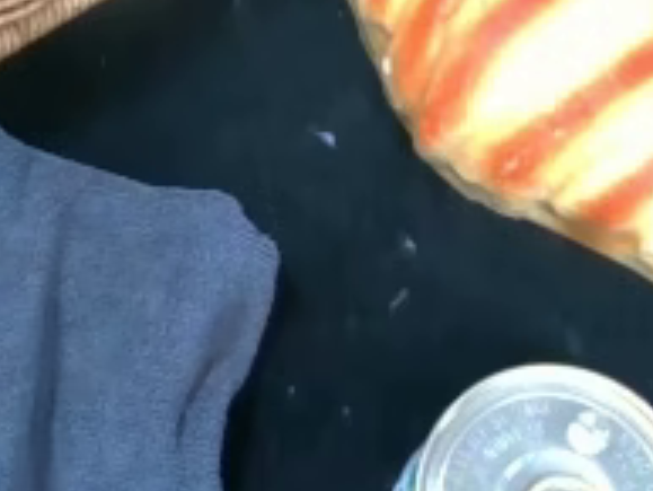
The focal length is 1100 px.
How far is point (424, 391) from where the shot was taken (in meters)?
0.281

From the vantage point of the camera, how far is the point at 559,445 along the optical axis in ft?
0.807

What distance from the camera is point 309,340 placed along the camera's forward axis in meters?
0.281

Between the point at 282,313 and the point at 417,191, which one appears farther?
the point at 417,191

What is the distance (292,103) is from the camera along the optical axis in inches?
12.16

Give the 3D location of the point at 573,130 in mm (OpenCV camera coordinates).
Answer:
(62, -28, 283)

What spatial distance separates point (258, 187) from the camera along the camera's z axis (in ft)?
0.972

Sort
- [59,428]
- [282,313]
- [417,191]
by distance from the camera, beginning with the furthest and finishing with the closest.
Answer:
1. [417,191]
2. [282,313]
3. [59,428]

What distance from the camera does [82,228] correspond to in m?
0.266

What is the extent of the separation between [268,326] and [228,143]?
5.3cm

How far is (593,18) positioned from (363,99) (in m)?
0.065

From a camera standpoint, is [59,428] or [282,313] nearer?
[59,428]

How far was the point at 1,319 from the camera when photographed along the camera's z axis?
24.8 cm

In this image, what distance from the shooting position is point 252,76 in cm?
31.0

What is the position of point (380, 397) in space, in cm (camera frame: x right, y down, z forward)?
(1.4, 3.9, 27.9)

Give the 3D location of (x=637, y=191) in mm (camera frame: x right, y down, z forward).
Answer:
(79, -13, 286)

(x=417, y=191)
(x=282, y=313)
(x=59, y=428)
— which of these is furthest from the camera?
(x=417, y=191)

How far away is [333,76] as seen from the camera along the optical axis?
0.315 metres

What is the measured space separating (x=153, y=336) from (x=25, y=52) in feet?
0.310

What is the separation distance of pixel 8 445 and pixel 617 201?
163mm

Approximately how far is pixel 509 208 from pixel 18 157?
129 mm

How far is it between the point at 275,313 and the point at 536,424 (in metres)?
0.074

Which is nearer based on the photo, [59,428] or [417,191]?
[59,428]
